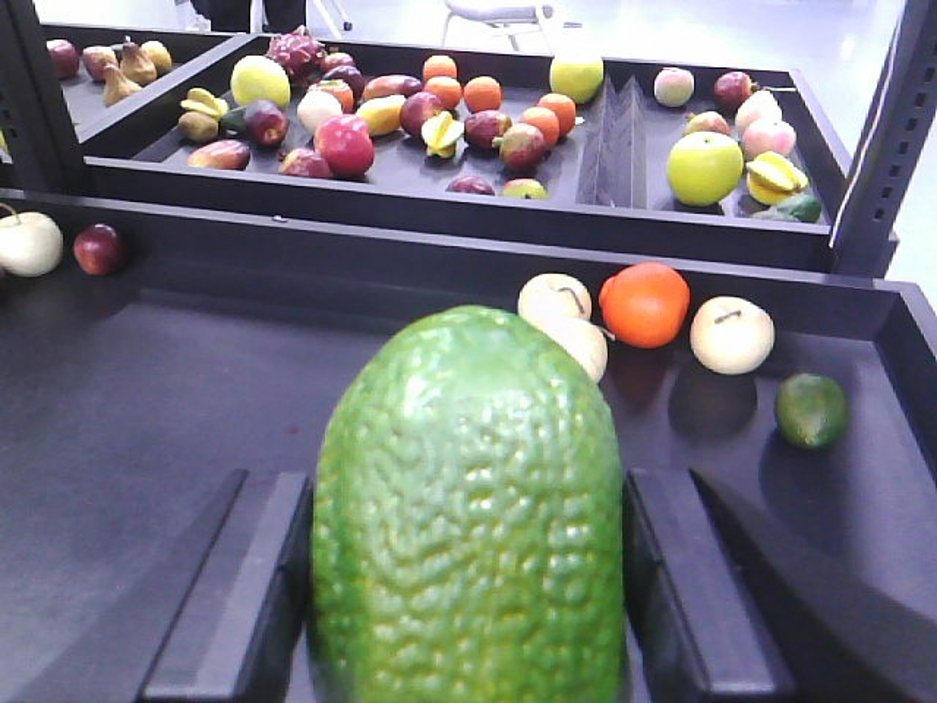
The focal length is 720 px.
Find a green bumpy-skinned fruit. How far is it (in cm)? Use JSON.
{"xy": [466, 511], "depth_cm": 10.2}
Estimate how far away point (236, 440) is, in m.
0.710
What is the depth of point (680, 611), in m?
0.085
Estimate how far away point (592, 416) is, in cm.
11.7
